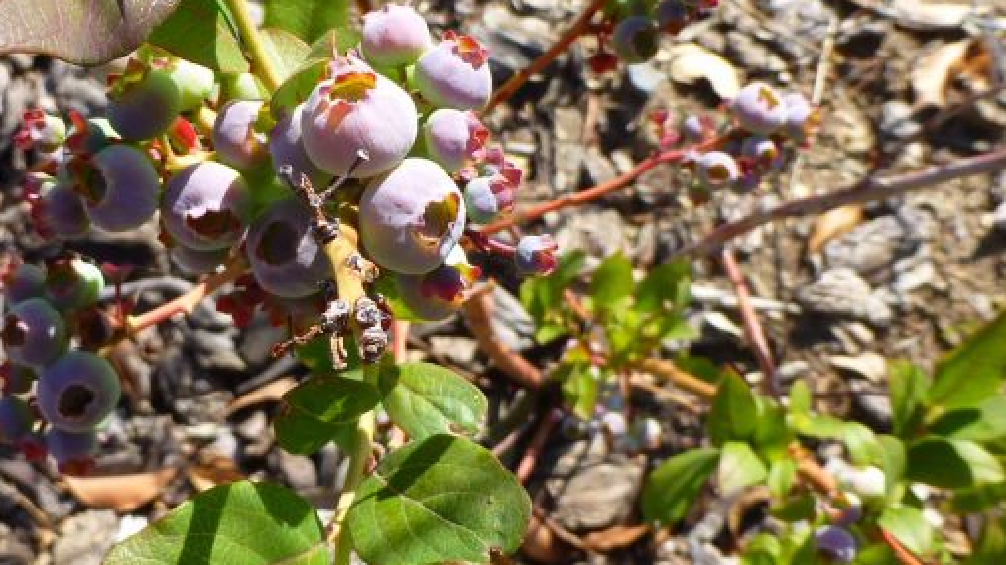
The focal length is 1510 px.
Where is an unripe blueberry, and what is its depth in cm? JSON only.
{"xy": [358, 121], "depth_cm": 16.5}
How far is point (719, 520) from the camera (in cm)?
34.3
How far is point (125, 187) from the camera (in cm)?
18.8
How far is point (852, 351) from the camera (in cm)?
36.0
